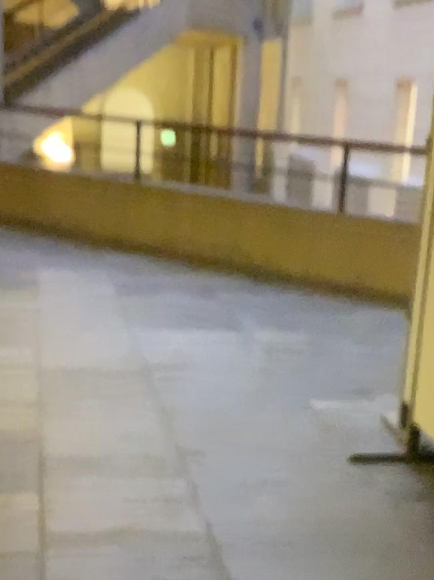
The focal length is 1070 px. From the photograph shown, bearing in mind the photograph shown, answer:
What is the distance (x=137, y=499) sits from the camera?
309 cm

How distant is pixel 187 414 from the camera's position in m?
3.93

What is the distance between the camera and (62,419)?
3774 millimetres

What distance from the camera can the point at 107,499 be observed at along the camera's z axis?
308 cm
